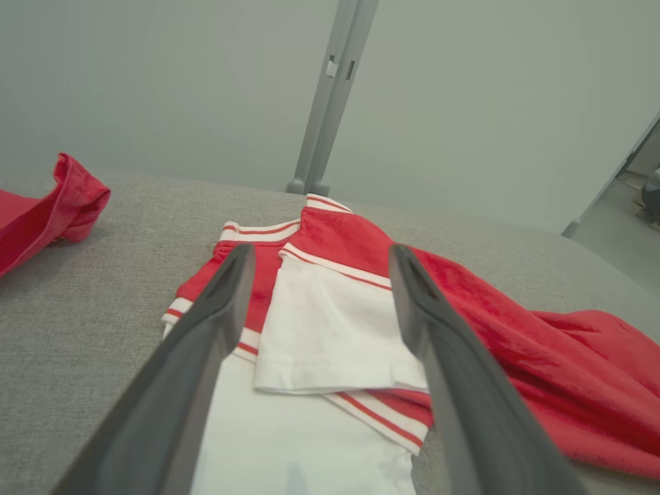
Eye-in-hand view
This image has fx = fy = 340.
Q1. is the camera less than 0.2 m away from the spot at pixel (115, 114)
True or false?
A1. false

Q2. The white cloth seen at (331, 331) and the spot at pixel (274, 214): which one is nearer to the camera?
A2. the white cloth seen at (331, 331)

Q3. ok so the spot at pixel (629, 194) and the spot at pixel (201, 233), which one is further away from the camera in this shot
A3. the spot at pixel (629, 194)

